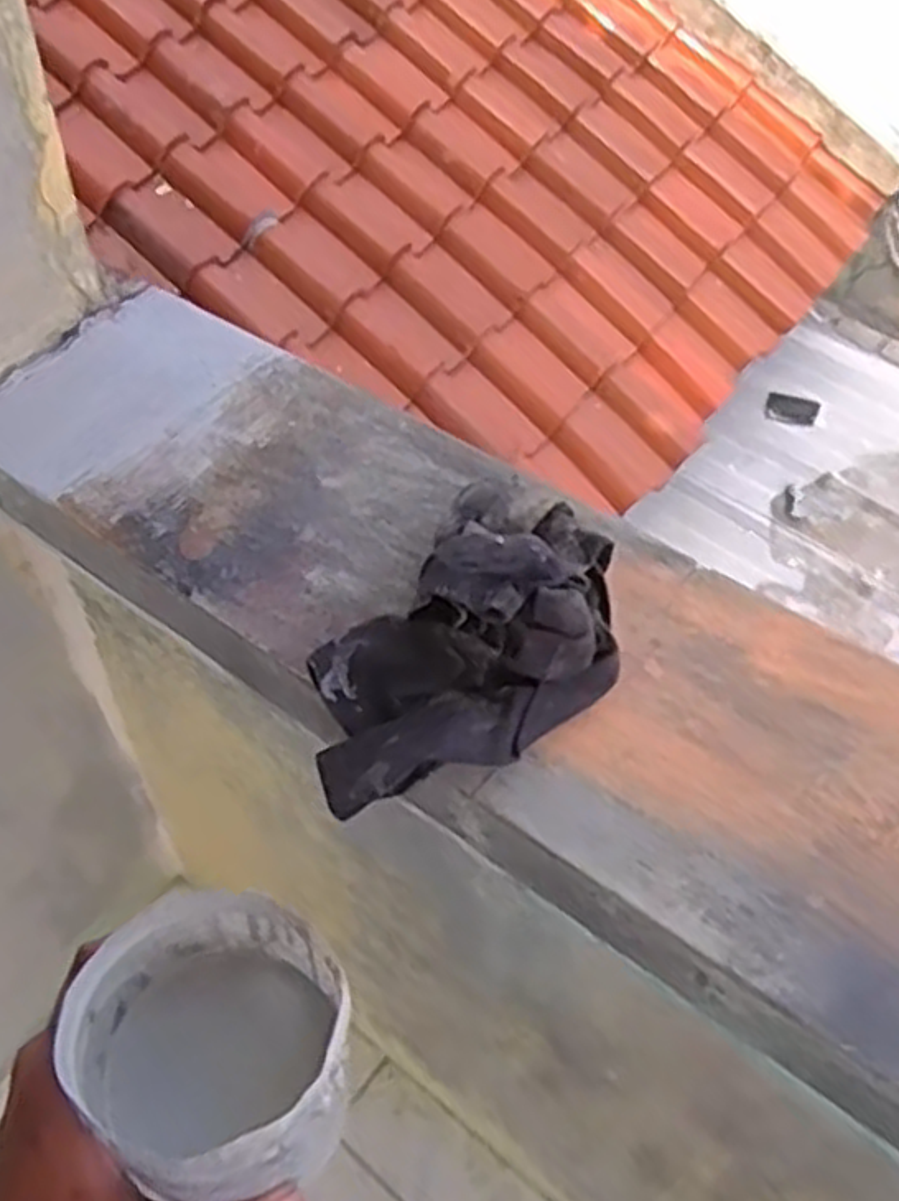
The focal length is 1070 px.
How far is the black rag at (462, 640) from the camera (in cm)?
61.8
